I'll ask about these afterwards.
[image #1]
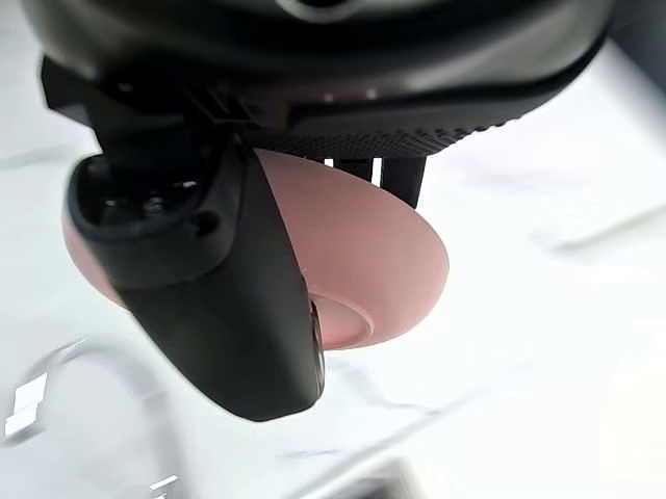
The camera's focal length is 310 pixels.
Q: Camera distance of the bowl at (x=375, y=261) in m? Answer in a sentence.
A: From the viewpoint of this photo, the bowl at (x=375, y=261) is 0.091 m away.
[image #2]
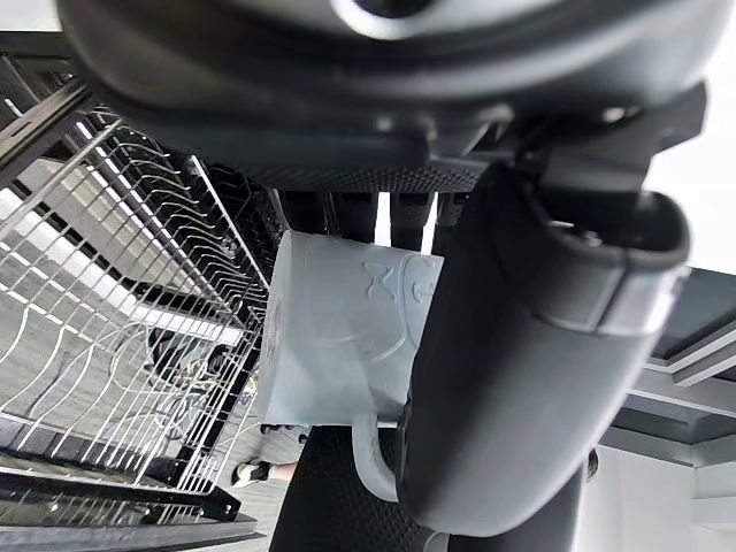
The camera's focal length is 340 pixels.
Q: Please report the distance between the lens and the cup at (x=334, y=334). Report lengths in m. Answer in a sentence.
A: The cup at (x=334, y=334) sits 0.108 m from the camera.
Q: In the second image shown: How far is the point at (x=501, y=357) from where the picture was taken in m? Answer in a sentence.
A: The point at (x=501, y=357) is at a depth of 0.051 m.
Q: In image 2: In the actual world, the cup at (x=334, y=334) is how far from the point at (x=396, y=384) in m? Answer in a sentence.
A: The direct distance between the cup at (x=334, y=334) and the point at (x=396, y=384) works out to 0.026 m.
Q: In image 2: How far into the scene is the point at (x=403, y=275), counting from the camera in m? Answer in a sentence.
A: Looking through the camera, the point at (x=403, y=275) is about 0.119 m away.
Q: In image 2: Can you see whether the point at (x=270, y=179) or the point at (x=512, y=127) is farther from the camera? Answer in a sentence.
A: Of the point at (x=270, y=179) and the point at (x=512, y=127), the one farther from the camera is the point at (x=270, y=179).
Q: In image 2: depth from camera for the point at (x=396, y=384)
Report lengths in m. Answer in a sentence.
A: Relative to the camera, the point at (x=396, y=384) sits at a depth of 0.108 m.
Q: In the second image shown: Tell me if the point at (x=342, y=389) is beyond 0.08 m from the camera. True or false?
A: true
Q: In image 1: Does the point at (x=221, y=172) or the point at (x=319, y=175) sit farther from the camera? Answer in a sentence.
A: Between the point at (x=221, y=172) and the point at (x=319, y=175), the more distant from the lens is the point at (x=319, y=175).
